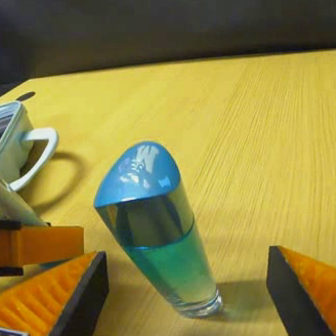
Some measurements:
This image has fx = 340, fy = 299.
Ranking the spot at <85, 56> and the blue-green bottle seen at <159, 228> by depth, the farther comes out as the spot at <85, 56>.
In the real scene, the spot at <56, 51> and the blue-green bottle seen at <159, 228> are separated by 30.7 inches, point to point.
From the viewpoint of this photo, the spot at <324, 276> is 4.9 inches away.
